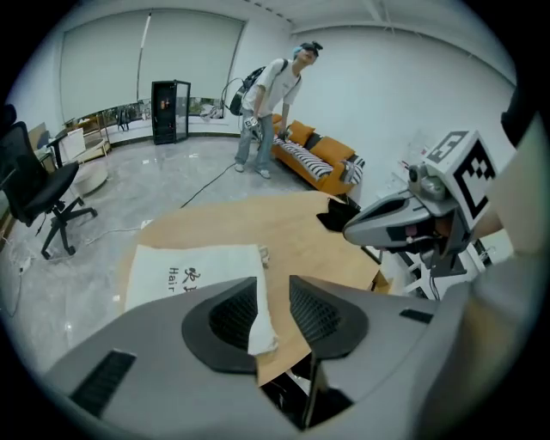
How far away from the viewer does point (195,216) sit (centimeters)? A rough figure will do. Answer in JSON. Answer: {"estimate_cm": 36}
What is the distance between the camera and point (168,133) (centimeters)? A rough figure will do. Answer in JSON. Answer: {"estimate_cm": 162}
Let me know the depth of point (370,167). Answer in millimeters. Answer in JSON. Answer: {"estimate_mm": 1401}
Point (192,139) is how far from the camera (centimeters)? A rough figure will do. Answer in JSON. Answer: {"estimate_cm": 205}
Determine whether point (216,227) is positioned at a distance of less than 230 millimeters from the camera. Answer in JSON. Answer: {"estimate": false}
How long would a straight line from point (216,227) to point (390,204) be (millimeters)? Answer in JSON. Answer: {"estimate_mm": 397}
